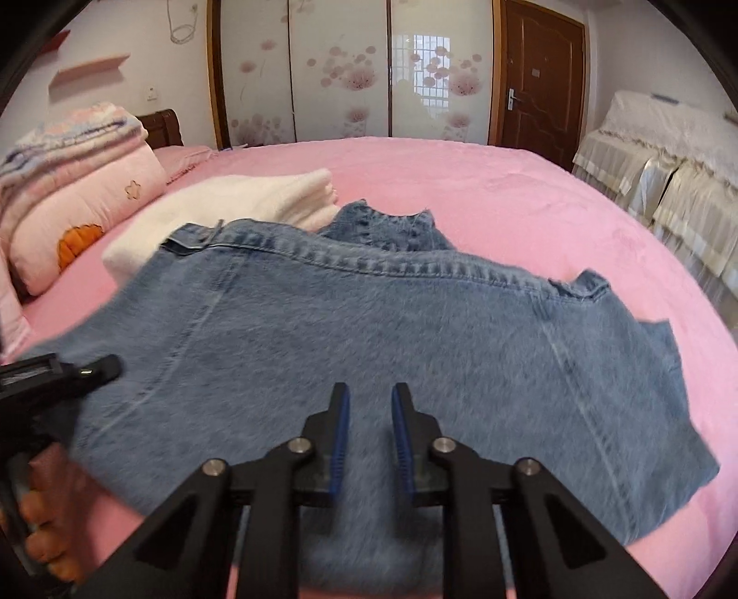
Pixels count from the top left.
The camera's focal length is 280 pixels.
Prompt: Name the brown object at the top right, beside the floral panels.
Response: a wooden door

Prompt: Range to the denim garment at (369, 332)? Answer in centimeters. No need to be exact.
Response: The denim garment at (369, 332) sits about 21 centimeters away.

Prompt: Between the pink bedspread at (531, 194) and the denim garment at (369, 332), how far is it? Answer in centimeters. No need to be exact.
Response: I'd say 56 centimeters.

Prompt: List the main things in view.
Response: denim garment, pink bed, white cloth, pillow, wardrobe, door, grippers

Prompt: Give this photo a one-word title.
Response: Laundry

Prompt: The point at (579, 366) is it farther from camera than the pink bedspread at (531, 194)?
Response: No.

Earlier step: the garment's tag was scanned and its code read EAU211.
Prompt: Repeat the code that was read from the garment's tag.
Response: EAU211

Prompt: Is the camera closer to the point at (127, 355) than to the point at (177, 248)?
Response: Yes.

